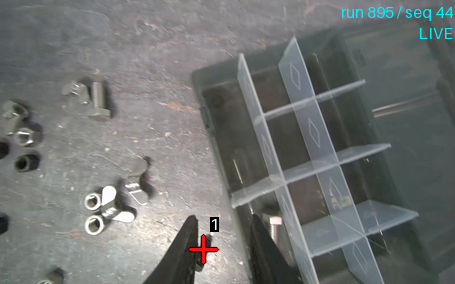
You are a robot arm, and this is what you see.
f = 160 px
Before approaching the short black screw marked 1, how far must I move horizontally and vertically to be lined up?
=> 2.4 cm to the left and 12.8 cm down.
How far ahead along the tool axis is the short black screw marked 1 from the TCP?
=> Close to 6.1 cm.
